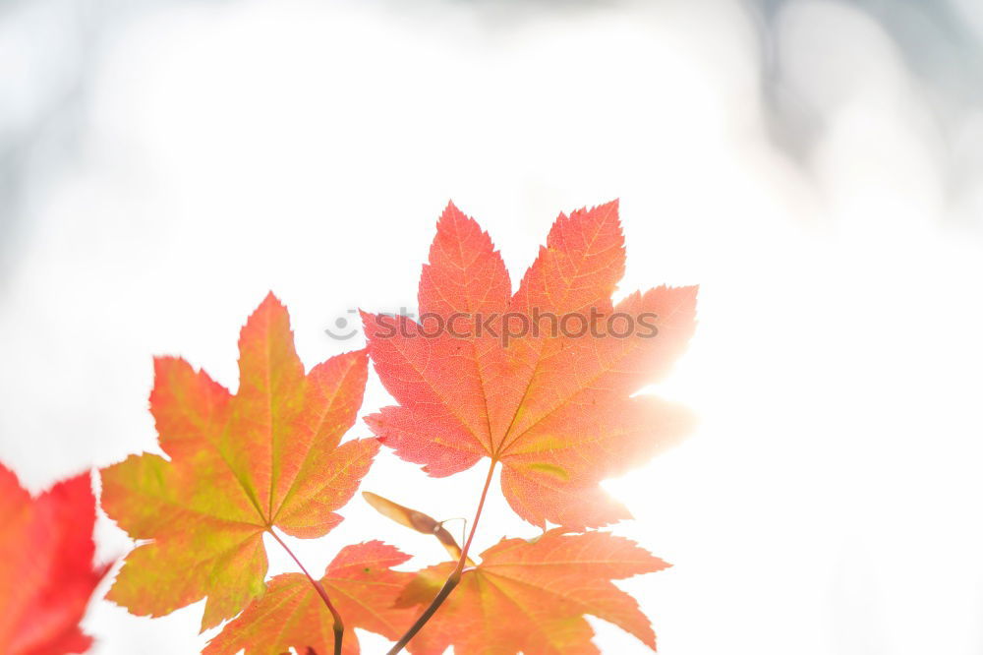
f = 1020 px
depth of the red maple leaf @ x=534, y=367: 11 in.
estimated depth of the maple leaf @ x=235, y=471: 10 in.
the maple seed pod z-depth: 9 in.
distance camera to the spot at x=555, y=399: 11 in.
distance the spot at x=660, y=423 to the maple leaf @ x=235, y=471: 4 in.
